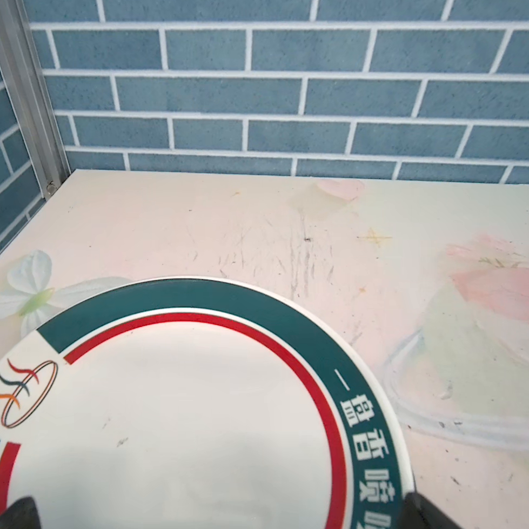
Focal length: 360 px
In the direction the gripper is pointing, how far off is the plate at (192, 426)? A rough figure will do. That'd be 2in.
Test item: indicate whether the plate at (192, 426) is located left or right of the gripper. Hmm, left.
